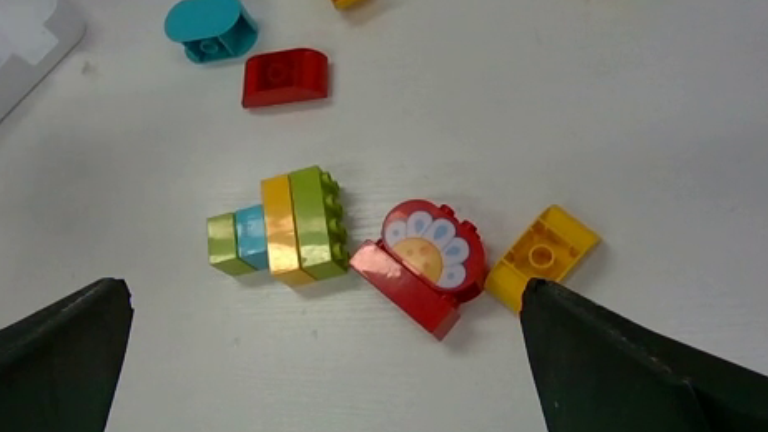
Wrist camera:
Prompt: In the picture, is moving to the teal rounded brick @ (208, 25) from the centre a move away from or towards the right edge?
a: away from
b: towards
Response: a

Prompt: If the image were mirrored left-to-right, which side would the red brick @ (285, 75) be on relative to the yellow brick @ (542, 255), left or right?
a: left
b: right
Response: b

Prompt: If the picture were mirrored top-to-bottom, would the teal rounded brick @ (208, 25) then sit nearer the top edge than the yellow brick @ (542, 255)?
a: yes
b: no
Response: b

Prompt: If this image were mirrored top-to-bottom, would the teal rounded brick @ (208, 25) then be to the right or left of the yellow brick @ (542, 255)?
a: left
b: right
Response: a

